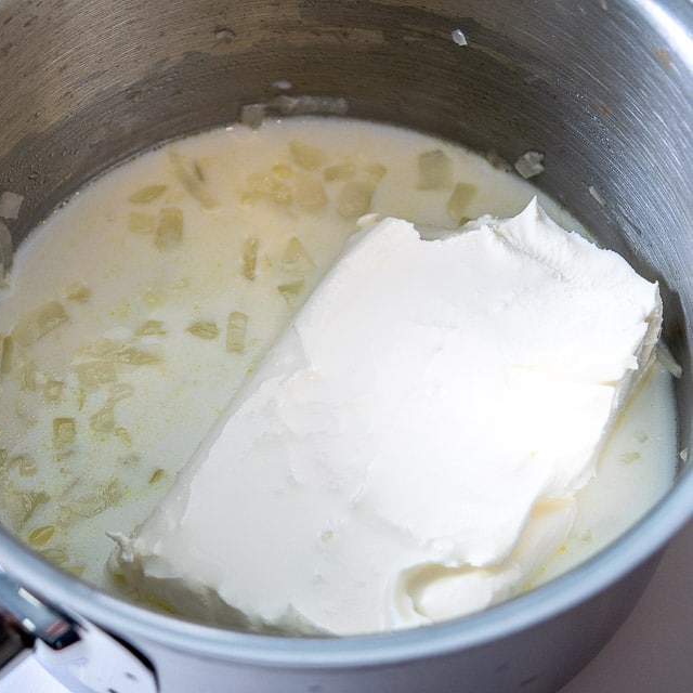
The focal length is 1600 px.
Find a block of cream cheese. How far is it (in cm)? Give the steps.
Pixel: (407, 435)
Edge pixels: (169, 609), (628, 266)
Size in the image = √((628 - 169)² + (609 - 266)²) = 573 px
Actual size ≈ 10.9 cm
Depth = focal length · actual size / size in the image = 1600 · 10.9 / 573 = 30.4 cm
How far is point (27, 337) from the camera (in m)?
0.343
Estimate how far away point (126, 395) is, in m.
0.334
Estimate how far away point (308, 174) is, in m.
0.366
